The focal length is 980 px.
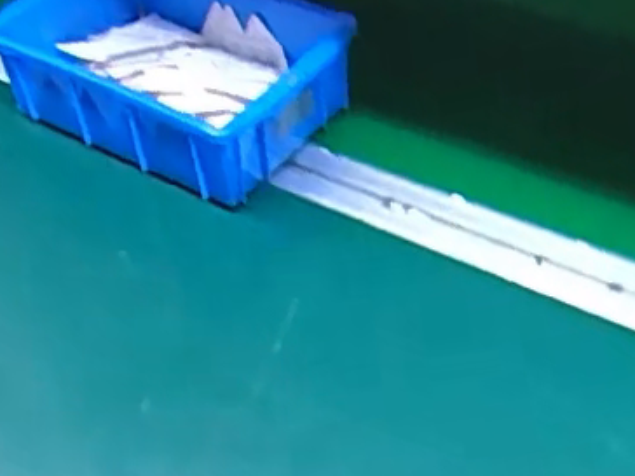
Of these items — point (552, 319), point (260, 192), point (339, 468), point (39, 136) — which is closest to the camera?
point (339, 468)

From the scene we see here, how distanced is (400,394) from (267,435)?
2.64 inches

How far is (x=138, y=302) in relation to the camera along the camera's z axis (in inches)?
21.74

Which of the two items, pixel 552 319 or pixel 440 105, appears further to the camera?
pixel 440 105

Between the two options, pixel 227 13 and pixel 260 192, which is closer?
pixel 260 192

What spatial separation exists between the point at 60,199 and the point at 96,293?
0.080m

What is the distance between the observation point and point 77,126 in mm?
638

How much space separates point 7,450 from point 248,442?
0.131m

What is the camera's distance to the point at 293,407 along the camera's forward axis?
1.600ft

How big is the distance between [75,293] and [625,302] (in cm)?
30.4

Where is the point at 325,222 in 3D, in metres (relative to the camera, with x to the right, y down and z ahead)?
(0.005, -0.009, 0.573)

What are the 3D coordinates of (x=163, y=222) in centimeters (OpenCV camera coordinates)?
(-9.1, -0.9, 59.0)

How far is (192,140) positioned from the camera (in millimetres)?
548

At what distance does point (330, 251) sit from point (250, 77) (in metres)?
0.145

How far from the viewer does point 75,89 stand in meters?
0.584

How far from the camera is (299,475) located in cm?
46.4

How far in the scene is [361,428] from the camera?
47.4 cm

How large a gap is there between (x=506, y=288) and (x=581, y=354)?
0.063 metres

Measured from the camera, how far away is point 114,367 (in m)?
0.538

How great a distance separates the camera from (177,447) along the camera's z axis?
0.482 metres

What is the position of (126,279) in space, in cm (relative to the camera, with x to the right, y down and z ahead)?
(-10.8, 2.4, 56.5)

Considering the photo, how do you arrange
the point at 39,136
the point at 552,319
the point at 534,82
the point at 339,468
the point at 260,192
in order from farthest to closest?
the point at 534,82 → the point at 39,136 → the point at 260,192 → the point at 552,319 → the point at 339,468
